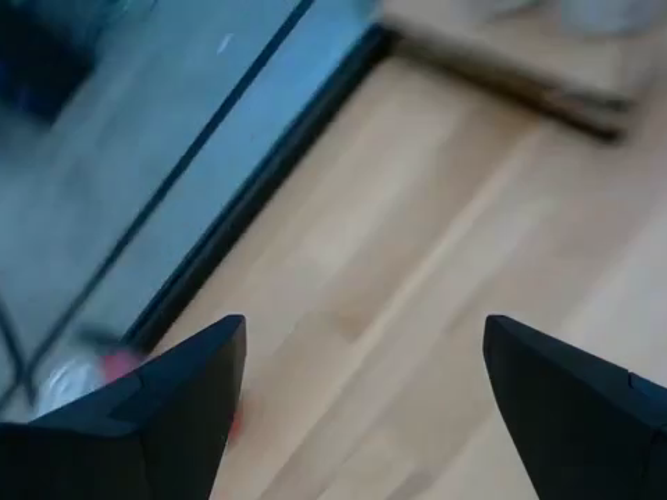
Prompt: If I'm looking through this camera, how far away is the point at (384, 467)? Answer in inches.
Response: 10.7 inches

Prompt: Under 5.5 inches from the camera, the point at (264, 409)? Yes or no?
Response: no

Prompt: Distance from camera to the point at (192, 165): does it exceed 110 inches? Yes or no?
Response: no

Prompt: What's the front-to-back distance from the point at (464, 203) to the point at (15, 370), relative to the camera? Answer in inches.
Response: 52.5 inches

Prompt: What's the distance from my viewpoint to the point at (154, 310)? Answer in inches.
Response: 14.7 inches

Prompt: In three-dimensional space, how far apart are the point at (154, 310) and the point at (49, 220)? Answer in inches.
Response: 72.6 inches

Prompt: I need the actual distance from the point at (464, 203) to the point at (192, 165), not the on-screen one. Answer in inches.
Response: 55.5 inches

